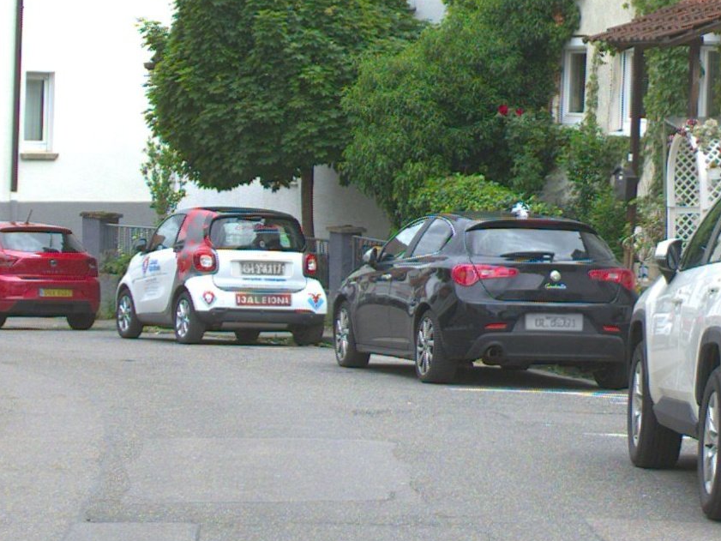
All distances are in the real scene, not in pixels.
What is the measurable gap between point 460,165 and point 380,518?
21530 mm

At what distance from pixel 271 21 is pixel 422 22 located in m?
2.21

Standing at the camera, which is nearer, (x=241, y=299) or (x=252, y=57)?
(x=241, y=299)

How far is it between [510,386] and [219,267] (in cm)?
941

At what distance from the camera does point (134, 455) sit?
1623 cm

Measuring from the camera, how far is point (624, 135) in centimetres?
3368

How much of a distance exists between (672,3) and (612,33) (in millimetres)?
1888

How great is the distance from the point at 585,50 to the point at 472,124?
5.27 ft

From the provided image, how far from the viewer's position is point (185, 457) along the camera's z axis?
16.0 meters

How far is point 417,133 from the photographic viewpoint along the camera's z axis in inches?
1372

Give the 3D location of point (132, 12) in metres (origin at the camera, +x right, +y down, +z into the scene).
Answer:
(-3.77, -4.23, 48.56)

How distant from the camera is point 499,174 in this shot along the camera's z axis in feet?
111

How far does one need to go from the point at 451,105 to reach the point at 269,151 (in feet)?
13.4

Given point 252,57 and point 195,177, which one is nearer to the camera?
point 252,57

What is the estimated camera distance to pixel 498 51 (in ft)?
114

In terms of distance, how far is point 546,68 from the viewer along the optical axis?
35130mm

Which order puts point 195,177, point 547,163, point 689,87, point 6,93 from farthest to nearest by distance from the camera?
point 6,93 → point 195,177 → point 547,163 → point 689,87

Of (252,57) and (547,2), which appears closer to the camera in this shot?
(547,2)

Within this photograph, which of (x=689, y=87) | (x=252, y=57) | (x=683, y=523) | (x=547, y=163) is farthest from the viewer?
(x=252, y=57)

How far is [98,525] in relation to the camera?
42.6 feet

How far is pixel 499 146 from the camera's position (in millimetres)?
34893

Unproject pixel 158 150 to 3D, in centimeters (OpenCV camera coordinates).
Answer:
(-338, -200, 4910)

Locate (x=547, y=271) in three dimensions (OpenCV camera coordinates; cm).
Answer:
(151, 1, 2374)
